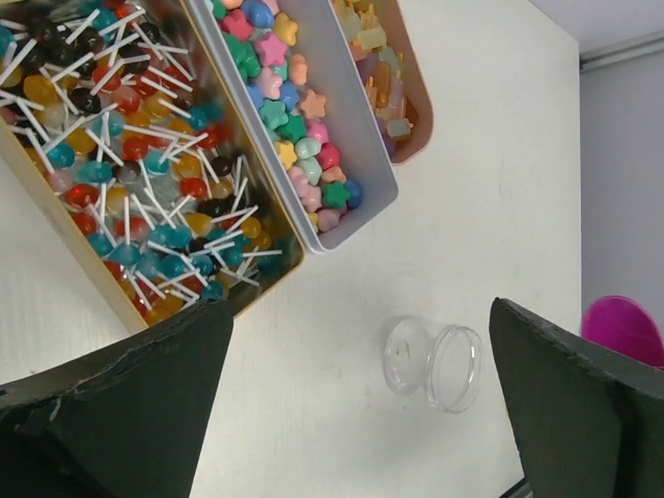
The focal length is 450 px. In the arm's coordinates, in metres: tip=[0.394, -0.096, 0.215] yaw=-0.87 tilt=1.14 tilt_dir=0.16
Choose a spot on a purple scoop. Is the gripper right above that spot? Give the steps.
Purple scoop: pixel (619, 327)
Where the gripper would land: (143, 286)
Gap right in the picture ≈ 0.192 m
Gap up in the picture ≈ -0.023 m
Picture right, in the arm's axes = (cos(yaw), sin(yaw)) = (cos(-0.87), sin(-0.87)) = (0.645, -0.764)
Picture up, in the arm's axes = (-sin(yaw), cos(yaw)) = (0.764, 0.645)
Move = gap right * picture right + gap up * picture up = 0.192 * (0.645, -0.764) + (-0.023) * (0.764, 0.645) = (0.106, -0.162) m
Target = tip + move = (0.394, -0.096) + (0.106, -0.162) = (0.500, -0.258) m
Distance to move = sqrt(0.106^2 + (-0.162)^2) = 0.194 m
Lined up (within 0.02 m)? 0.194 >= 0.02, so no
